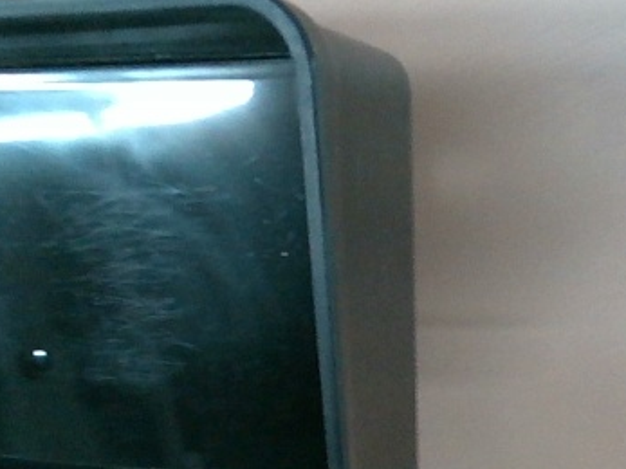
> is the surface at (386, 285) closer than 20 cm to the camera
yep
